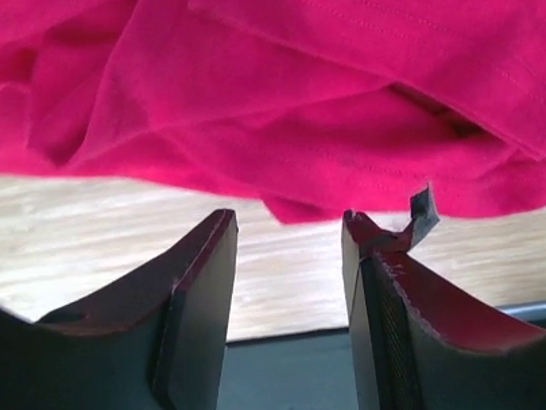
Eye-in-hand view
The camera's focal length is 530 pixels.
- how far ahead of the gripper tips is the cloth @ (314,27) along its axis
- About 6 centimetres along the axis.
